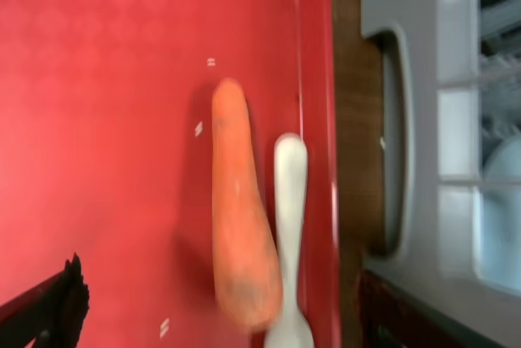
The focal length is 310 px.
How far to go forward till I'm level with the orange carrot @ column 246, row 267?
(A) 8.1 cm (B) 4.7 cm

(B)

In this wrist-cam shot, should you move up or down to point straight at the red tray @ column 62, row 86?
(A) down (B) up

(B)

Is the orange carrot @ column 246, row 267 located on the left relative to the gripper in this image?
(A) Yes (B) No

(B)

In which lateral direction, left or right, does the red tray @ column 62, row 86 sit relative to the gripper?
(A) left (B) right

(A)

